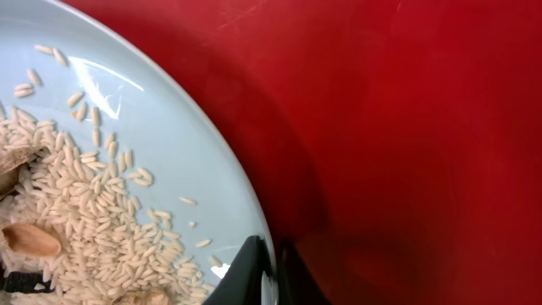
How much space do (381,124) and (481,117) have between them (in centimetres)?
3.0

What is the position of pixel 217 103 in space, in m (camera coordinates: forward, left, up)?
(0.093, 0.018, 0.017)

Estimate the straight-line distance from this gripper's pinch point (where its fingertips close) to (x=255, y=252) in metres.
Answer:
0.02

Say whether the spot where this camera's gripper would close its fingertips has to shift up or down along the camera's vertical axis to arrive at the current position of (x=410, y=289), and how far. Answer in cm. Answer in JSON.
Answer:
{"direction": "down", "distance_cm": 1.8}

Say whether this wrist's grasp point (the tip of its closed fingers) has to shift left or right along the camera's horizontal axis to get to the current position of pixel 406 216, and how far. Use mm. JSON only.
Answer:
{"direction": "right", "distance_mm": 49}

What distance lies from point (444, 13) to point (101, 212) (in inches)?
4.86

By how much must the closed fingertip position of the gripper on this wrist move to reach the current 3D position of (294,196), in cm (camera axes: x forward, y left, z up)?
(0.4, -0.9, 1.8)

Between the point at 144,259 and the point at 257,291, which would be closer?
the point at 257,291

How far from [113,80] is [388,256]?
0.11 meters

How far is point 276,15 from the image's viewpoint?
84 mm

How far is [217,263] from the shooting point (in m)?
0.09

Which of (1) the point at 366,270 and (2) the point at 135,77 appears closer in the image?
(2) the point at 135,77

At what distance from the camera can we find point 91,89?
83 millimetres

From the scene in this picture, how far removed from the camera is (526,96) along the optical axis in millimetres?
82

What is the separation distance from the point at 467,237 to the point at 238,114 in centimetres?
9.1

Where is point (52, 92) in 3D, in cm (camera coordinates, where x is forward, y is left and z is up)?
(8.6, 6.9, 1.9)

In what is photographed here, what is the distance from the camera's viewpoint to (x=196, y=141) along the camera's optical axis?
85 mm

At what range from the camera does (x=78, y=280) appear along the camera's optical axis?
0.323ft

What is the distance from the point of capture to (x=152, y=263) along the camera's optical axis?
0.09 m

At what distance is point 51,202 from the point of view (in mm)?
94

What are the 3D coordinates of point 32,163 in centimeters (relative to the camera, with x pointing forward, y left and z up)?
(9.2, 8.1, -0.3)

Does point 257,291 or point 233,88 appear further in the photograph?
point 233,88

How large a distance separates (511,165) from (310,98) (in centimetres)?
6.9

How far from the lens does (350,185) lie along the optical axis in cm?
9.6
